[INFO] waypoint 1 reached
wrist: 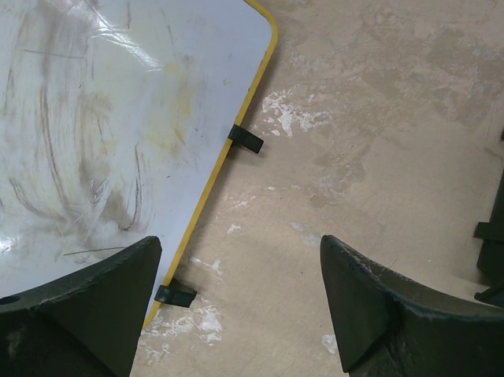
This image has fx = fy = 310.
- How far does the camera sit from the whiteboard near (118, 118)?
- About 22.6 cm
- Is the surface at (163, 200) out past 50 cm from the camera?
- No
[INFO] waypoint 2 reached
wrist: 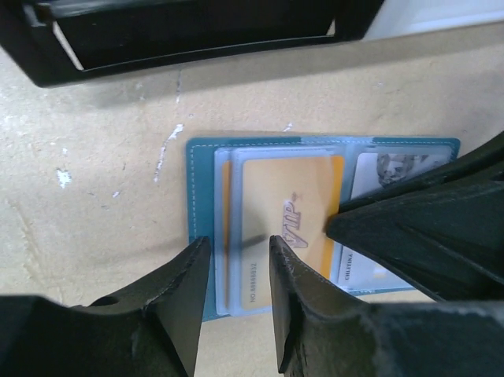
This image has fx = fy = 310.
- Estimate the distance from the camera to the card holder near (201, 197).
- About 15.5 cm
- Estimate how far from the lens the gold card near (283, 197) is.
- About 16.5 cm
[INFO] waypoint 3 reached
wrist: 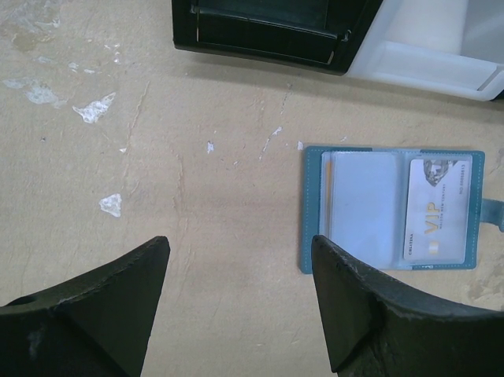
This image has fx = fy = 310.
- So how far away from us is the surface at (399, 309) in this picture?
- About 6.3 cm
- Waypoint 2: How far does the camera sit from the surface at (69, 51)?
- About 9.0 cm
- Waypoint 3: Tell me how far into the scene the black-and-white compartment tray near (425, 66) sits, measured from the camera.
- About 21.3 cm
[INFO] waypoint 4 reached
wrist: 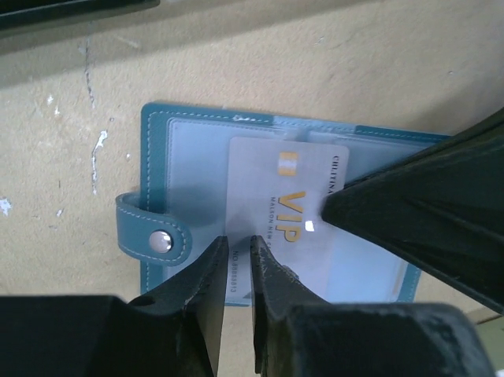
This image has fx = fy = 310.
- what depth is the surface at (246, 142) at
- About 14.2 cm
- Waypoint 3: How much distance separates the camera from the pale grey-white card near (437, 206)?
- About 25.6 cm
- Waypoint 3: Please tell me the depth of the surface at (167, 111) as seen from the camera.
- About 22.8 cm
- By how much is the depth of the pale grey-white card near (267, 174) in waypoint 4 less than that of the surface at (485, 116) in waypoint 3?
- 12.0 cm
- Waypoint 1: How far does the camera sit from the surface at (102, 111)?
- About 22.0 cm
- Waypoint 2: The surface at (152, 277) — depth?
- About 9.1 cm
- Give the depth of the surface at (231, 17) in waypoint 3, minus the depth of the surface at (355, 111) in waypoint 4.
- 3.2 cm
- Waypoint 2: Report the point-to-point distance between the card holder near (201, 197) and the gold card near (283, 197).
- About 4.4 cm
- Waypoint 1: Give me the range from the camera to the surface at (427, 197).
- About 27.1 cm
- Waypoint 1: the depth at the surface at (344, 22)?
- About 29.0 cm
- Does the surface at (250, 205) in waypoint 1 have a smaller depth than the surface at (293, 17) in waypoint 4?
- No
